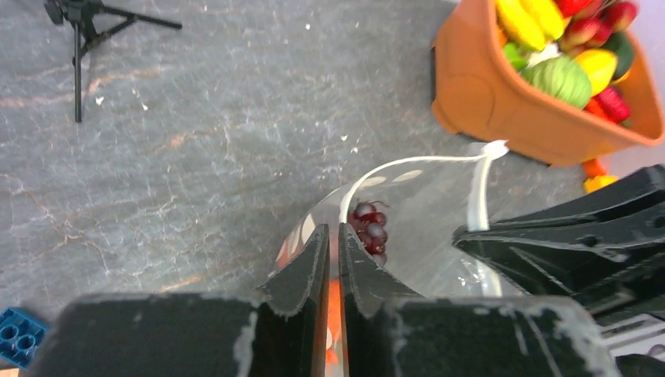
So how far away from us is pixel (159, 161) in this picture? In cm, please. 40.2
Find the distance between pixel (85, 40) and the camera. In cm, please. 39.9
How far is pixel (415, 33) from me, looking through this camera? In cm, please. 65.3
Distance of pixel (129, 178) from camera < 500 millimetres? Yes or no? yes
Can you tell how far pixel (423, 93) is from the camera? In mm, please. 609
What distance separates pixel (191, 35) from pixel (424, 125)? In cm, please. 38.6
